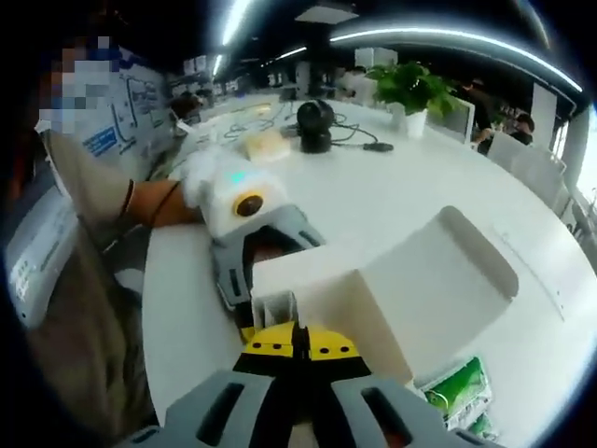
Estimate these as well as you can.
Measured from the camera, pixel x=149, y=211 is 0.269 m away.
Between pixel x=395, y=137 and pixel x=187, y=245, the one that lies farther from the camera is pixel x=395, y=137.
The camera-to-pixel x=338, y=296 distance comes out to 0.136 m.
